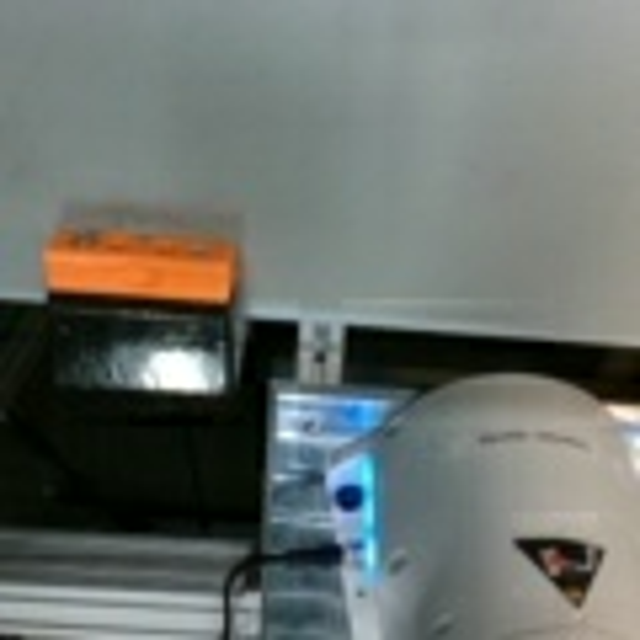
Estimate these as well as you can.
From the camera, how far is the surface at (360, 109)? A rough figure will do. 9in
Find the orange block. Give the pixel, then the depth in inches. (141, 264), 10in
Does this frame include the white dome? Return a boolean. true
